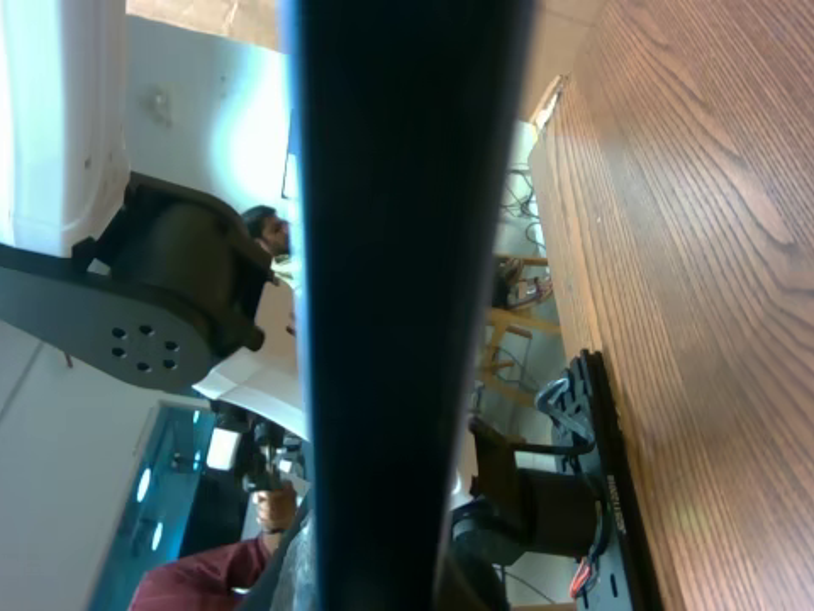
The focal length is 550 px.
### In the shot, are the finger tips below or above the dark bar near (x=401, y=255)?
below

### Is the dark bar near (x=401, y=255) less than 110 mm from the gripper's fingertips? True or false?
true

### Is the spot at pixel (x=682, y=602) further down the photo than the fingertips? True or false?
true

